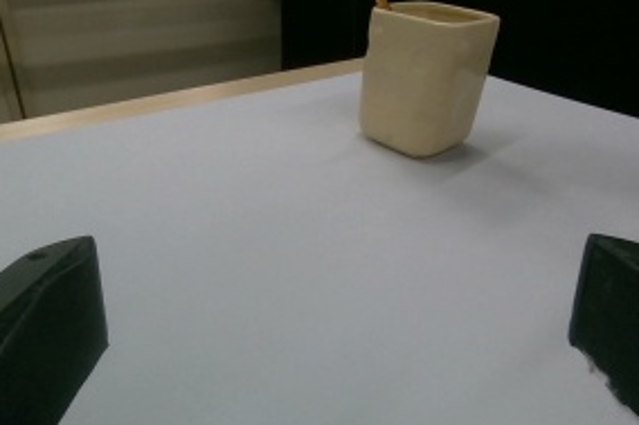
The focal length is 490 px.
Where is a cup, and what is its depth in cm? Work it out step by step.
Position in the image: (426, 70)
Edges: (363, 67), (480, 90)
Size in the image = √((480 − 363)² + (90 − 67)²) = 119 px
Actual size ≈ 9.7 cm
Depth = focal length × actual size / size in the image = 490 × 9.7 / 119 = 39.9 cm
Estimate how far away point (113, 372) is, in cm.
21.0
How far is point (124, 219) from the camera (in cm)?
31.0
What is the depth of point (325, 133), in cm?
44.5
